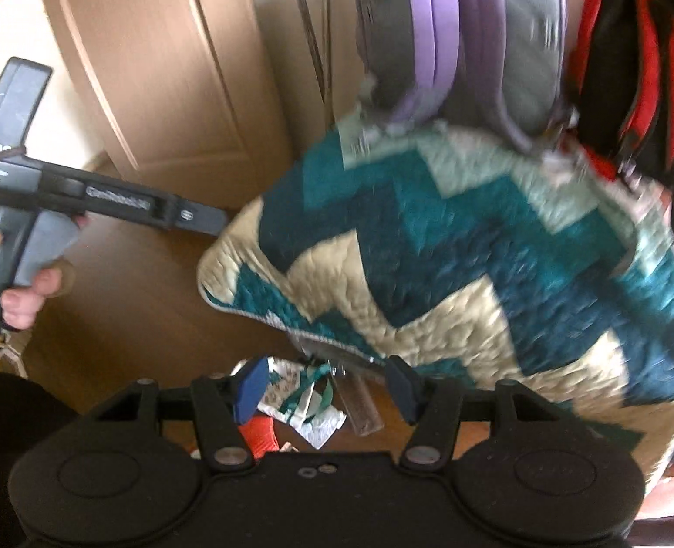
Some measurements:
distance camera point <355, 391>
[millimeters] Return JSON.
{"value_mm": 628}
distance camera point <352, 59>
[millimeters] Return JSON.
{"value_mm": 587}
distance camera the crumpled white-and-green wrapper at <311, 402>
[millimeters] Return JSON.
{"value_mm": 609}
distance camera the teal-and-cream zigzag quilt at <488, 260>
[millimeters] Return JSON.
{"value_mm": 317}
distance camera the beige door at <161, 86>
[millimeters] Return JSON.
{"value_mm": 716}
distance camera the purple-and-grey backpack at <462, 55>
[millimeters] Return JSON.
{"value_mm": 356}
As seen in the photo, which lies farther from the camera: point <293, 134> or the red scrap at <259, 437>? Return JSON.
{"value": "point <293, 134>"}
